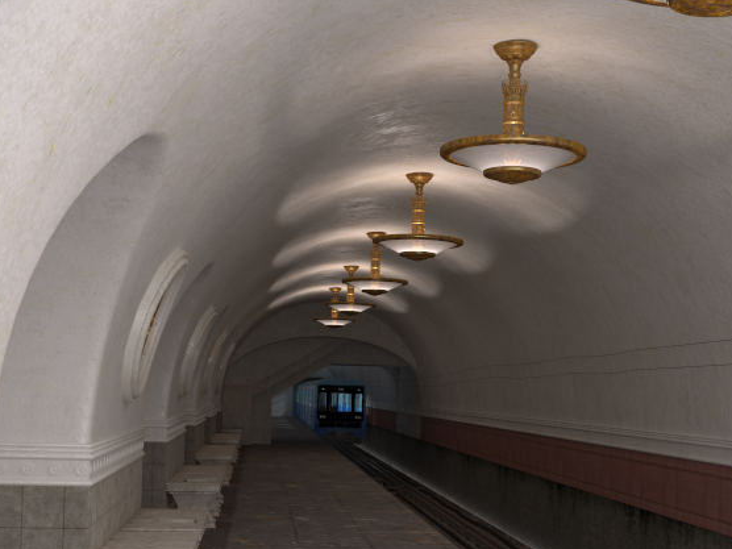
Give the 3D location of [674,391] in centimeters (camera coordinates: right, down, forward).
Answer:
(337, 127, 1260)

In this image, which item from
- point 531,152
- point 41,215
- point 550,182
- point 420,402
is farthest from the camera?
point 420,402

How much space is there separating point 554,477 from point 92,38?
1482 cm

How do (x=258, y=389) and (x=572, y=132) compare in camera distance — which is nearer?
(x=572, y=132)

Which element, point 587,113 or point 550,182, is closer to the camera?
point 587,113

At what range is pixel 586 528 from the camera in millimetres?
16239

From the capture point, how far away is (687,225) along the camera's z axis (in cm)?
1045

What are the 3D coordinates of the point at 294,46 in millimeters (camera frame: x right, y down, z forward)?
(-393, -1249, 6566)

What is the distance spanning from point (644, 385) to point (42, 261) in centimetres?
849

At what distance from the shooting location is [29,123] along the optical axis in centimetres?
381

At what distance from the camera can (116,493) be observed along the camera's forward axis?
856 centimetres

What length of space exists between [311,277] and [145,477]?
11.1 metres

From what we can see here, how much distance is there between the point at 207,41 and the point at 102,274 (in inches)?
87.5

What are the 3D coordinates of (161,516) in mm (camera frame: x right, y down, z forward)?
(-1718, 2031, 9712)

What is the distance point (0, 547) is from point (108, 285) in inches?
68.2

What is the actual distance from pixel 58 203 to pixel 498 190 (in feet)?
29.2

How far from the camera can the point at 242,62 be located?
6.11 m

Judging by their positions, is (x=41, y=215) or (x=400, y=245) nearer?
(x=41, y=215)

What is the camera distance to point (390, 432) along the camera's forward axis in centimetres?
4120

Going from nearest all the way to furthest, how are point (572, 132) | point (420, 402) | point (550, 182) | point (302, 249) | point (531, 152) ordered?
point (531, 152)
point (572, 132)
point (550, 182)
point (302, 249)
point (420, 402)

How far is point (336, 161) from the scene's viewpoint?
11.3 metres

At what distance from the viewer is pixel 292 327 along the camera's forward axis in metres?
31.9

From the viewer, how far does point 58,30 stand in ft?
11.8
